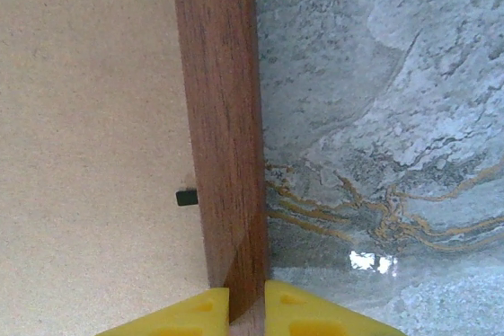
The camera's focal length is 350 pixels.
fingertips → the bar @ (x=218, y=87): 2.2 in
